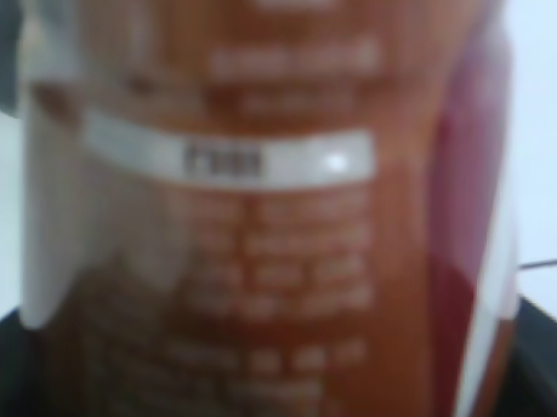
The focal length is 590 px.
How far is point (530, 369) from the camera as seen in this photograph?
0.240 feet

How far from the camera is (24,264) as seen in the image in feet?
1.019

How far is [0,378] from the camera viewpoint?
0.243ft

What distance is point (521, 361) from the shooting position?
0.075 metres

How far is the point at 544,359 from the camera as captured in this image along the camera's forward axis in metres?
0.075

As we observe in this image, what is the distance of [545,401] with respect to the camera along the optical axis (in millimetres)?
69
